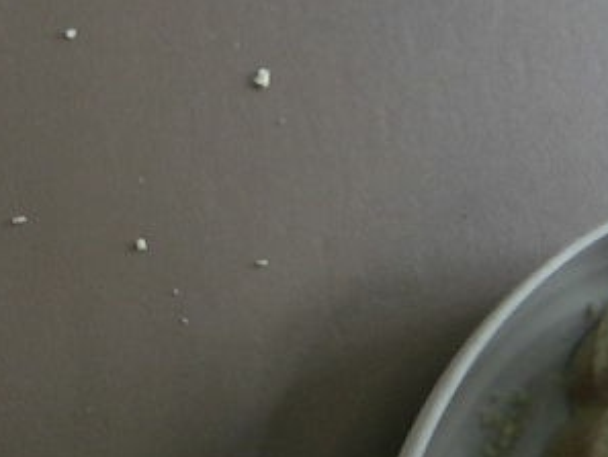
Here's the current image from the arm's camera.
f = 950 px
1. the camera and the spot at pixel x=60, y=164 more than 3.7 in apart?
yes
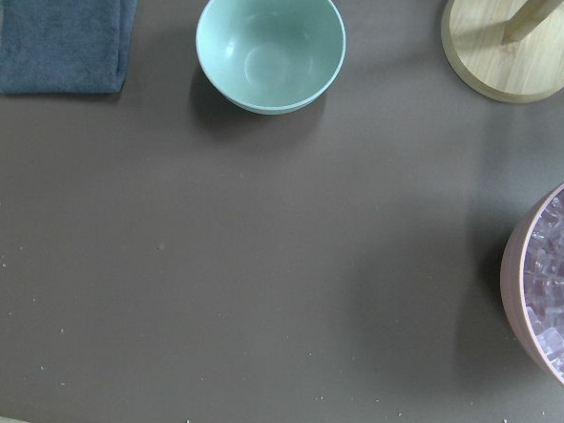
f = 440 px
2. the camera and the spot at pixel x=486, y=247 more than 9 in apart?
yes
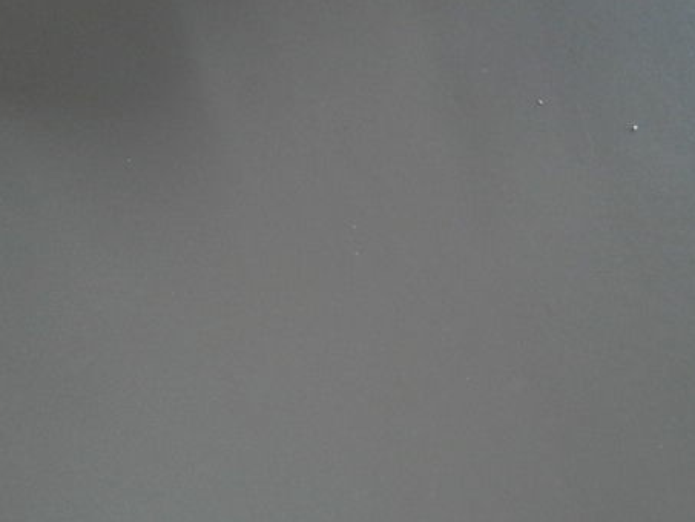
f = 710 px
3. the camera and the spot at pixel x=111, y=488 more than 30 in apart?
no
